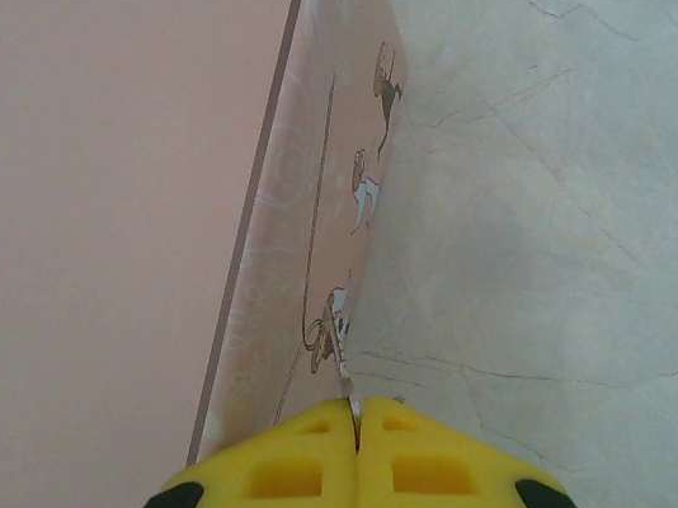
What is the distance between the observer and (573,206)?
5.53 inches

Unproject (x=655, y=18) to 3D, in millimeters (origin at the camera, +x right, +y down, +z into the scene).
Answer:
(89, -66, 134)

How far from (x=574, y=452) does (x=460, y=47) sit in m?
0.12

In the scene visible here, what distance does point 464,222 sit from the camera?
14.8 cm

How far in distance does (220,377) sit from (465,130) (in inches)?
4.27

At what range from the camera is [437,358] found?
0.15 m

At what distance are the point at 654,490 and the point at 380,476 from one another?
4.39 inches

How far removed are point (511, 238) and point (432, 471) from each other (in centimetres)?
8.9

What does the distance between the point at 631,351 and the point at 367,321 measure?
75 millimetres

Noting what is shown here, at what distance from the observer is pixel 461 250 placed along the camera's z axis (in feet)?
0.49

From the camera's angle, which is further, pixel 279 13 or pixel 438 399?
pixel 438 399

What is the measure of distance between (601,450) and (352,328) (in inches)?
3.08

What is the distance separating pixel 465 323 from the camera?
148mm

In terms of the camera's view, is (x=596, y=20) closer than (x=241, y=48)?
No

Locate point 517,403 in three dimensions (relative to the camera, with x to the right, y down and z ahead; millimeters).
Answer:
(52, 43, 144)

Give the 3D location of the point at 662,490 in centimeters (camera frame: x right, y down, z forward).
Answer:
(8.8, 6.4, 13.4)

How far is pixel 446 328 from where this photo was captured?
0.15m

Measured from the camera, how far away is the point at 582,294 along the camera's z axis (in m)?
0.14

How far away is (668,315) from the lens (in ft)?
0.44

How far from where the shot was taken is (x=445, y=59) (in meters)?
0.15
